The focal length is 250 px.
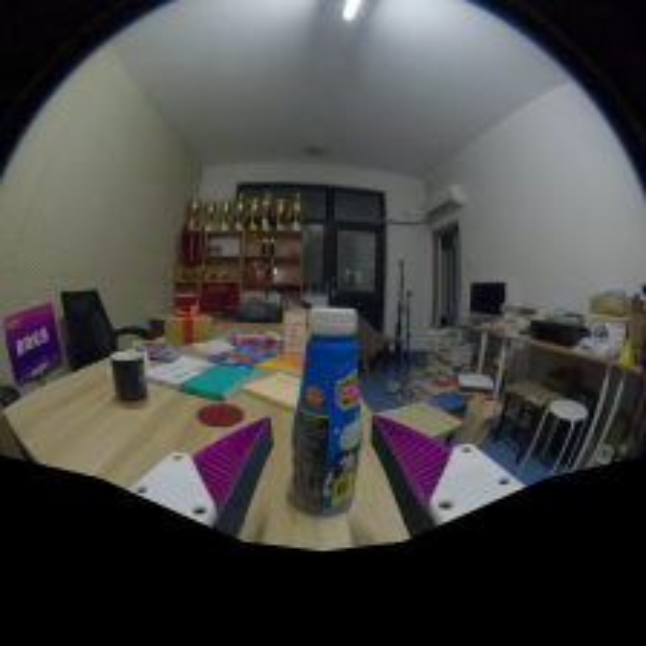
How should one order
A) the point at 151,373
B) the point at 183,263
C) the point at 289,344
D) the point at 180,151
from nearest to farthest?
the point at 151,373 → the point at 289,344 → the point at 180,151 → the point at 183,263

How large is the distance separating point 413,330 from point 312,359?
13.121 feet

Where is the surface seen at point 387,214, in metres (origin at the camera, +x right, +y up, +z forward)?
(0.993, 1.676, 3.627)

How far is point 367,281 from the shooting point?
3760 mm

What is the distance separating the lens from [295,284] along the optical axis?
3406 mm

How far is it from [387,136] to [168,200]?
9.465ft

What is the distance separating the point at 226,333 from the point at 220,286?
2.360 metres

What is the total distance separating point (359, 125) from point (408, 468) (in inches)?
128.67

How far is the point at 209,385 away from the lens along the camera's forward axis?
1.658ft

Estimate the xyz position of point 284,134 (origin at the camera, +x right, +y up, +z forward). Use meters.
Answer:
(-0.513, 2.374, 2.498)

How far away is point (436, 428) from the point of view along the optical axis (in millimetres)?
901

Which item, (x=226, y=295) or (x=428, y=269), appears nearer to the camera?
(x=226, y=295)

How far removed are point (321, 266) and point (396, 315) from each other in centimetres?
138.9

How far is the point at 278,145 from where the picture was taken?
2.778 meters

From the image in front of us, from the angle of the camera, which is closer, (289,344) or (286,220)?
(289,344)

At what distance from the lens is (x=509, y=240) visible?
1.910 meters

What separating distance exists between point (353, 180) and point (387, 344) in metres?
2.576

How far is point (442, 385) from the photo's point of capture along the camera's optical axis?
74.87 inches

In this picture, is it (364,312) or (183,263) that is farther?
(364,312)

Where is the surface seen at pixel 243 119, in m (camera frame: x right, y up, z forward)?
(-0.940, 2.346, 2.078)

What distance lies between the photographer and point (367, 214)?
3626mm

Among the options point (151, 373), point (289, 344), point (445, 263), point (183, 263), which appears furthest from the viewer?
point (445, 263)

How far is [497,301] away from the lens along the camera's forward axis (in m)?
2.136
